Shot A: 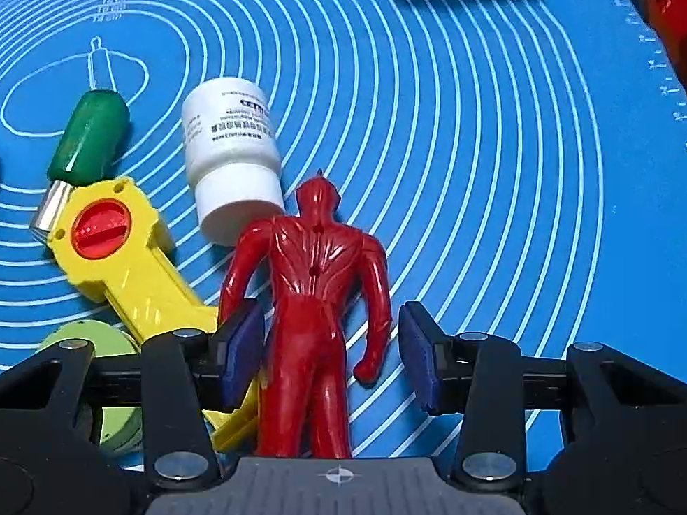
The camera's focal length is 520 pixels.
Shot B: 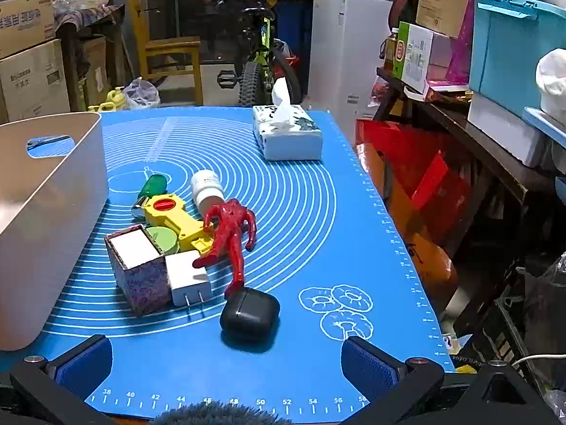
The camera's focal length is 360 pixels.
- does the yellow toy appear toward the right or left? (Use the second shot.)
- left
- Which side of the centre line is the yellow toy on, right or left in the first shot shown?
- left
